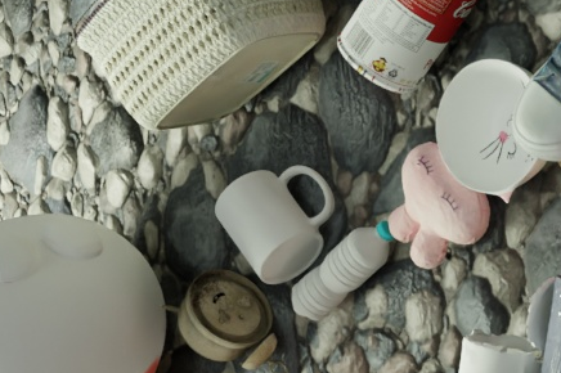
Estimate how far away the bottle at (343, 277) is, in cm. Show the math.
Edges: (293, 311), (388, 226)
Physical size ≈ 12.3 cm
Size in pixels = √((388 - 293)² + (311 - 226)²) = 127 px
Focal length ≈ 1180 px
Distance from the camera = focal length × physical size / size in pixels = 1180 × 12.3 / 127 = 114.3 cm
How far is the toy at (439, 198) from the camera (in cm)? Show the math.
Edges: (404, 158), (481, 238)
Physical size ≈ 10.1 cm
Size in pixels = √((481 - 404)² + (238 - 158)²) = 111 px
Distance from the camera = focal length × physical size / size in pixels = 1180 × 10.1 / 111 = 107.4 cm
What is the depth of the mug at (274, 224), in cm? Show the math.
Edges: (243, 174), (307, 269)
Physical size ≈ 11.5 cm
Size in pixels = √((307 - 243)² + (269 - 174)²) = 115 px
Distance from the camera = focal length × physical size / size in pixels = 1180 × 11.5 / 115 = 118.0 cm
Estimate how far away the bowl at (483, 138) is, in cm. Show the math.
Edges: (490, 58), (490, 195)
Physical size ≈ 11.8 cm
Size in pixels = 195 - 58 = 137 px
Distance from the camera = focal length × physical size / size in pixels = 1180 × 11.8 / 137 = 101.6 cm
